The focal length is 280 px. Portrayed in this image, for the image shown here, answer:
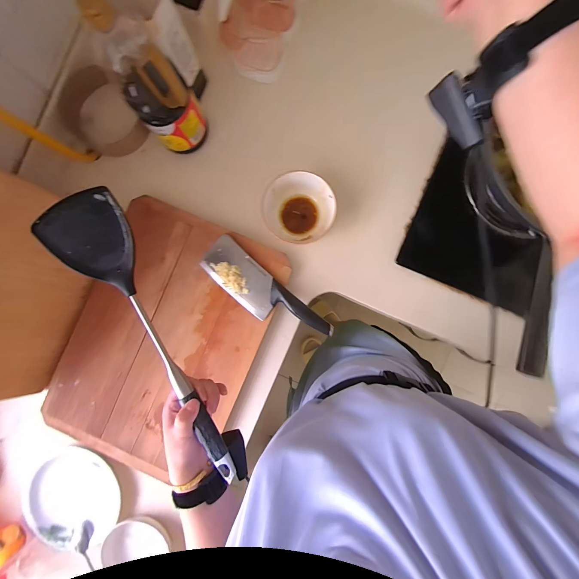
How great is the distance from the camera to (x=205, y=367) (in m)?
0.529

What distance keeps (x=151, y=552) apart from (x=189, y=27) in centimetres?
103.3

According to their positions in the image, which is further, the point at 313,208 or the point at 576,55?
the point at 313,208

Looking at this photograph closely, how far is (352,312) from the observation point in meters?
1.286

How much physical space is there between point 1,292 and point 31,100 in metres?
0.369

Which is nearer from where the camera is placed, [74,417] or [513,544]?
[513,544]

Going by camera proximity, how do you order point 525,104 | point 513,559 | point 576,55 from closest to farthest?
point 513,559 → point 576,55 → point 525,104

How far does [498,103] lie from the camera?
9.37 inches

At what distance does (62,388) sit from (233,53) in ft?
2.405

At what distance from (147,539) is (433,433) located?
652 mm

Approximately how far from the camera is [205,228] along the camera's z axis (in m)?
0.542

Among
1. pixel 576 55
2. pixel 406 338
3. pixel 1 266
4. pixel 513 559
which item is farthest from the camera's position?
pixel 406 338

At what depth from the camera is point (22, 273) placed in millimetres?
457

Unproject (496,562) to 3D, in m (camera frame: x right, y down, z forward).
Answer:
(0.106, 0.141, 0.144)

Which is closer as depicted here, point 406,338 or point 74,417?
point 74,417

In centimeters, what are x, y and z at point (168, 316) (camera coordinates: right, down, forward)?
(-23.3, 5.2, 53.9)

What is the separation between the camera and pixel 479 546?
153 millimetres

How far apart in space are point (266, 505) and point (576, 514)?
21.5cm

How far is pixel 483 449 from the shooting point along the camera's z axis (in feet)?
0.659

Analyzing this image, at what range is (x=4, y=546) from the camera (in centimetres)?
50.4

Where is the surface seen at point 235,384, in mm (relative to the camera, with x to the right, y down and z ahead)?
(-102, 178, 528)

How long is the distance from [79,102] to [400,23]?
0.695 m

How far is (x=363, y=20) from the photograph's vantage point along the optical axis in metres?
0.602
